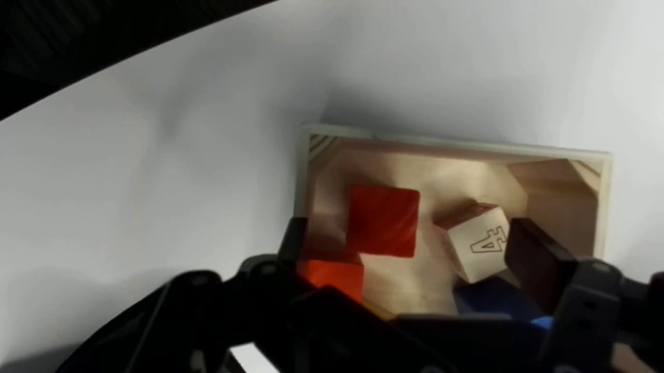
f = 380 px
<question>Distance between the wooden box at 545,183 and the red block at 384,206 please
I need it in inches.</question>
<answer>Looks like 3.4 inches.</answer>
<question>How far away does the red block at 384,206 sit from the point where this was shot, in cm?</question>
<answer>I'd estimate 17.8 centimetres.</answer>
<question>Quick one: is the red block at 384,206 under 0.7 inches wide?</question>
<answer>No</answer>
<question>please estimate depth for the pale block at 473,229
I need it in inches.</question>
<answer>Looks like 7.6 inches.</answer>
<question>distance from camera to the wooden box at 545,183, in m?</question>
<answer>Around 0.195 metres.</answer>
